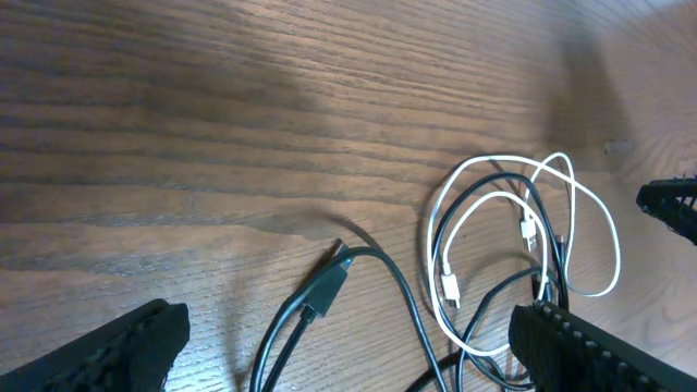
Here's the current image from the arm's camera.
- Is the distance from the camera to the spot at pixel (143,21) smaller than the distance from the camera to the spot at pixel (474,205)? Reply YES or NO.
- YES
- The spot at pixel (381,36) vs the spot at pixel (66,265): how much deeper into the scene is the first, in inches?
- Approx. 3.8 inches
- I'd like the distance from the camera to the spot at pixel (354,339). Report lengths in inches.
- Approx. 8.0 inches
- Report the depth value at the spot at pixel (51,21). Report lengths in inches.
- Approx. 5.3 inches
- If I'm looking through this camera, how far away is the spot at pixel (642,199), in inches?
- Approx. 10.0 inches
